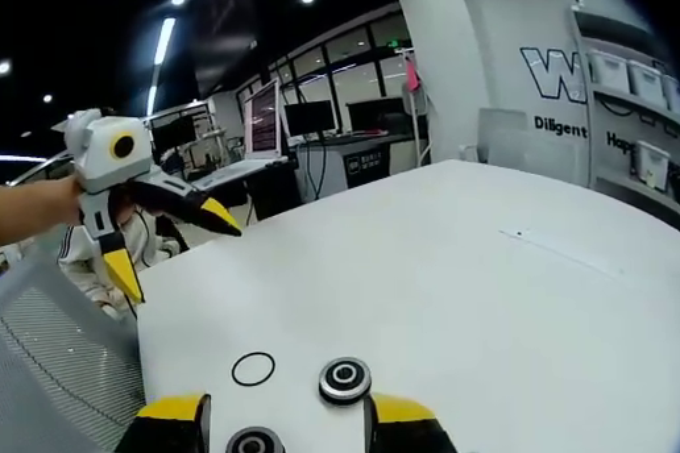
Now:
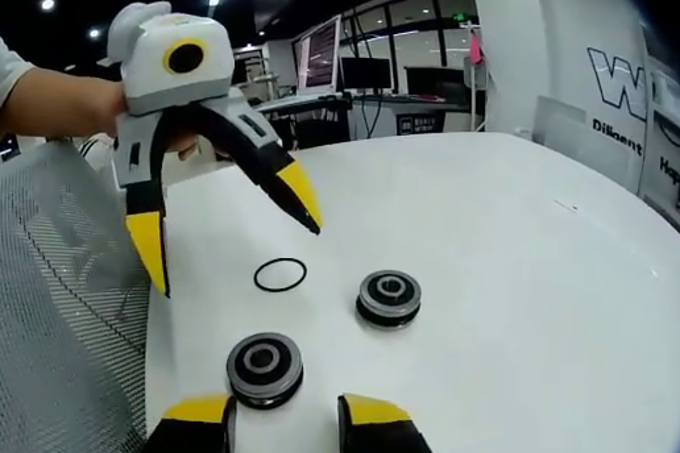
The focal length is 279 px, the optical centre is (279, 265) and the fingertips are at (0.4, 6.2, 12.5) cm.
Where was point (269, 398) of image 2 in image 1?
out of view
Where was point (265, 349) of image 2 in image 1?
[253, 441]
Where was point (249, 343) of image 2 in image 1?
[240, 436]
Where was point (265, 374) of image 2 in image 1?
out of view
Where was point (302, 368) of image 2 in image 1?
[283, 450]
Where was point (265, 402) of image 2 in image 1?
out of view
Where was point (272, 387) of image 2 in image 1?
out of view
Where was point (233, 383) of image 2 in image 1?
out of view
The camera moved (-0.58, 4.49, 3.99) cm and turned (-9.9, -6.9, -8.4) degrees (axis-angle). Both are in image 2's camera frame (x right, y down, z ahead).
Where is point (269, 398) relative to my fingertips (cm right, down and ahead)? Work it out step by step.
Same point in image 1: out of view, so can't triangulate
Depth by eye ≈ 13.1 cm
Right of the camera ≈ -0.5 cm
Down from the camera ≈ 6.8 cm
From the fingertips = (right, down, depth) - fingertips = (-0.5, 6.8, 13.1) - (0.4, 6.2, 12.5) = (-0.9, 0.6, 0.6) cm
Between the fingers? maybe
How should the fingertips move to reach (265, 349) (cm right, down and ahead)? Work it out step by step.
Same point in image 1: (253, 441)
Lens distortion: too large to triangulate
Depth by eye ≈ 14.8 cm
Right of the camera ≈ -0.8 cm
Down from the camera ≈ 4.6 cm
From the fingertips = (right, down, depth) - fingertips = (-0.8, 4.6, 14.8) - (0.4, 6.2, 12.5) = (-1.2, -1.6, 2.3) cm
Between the fingers? no
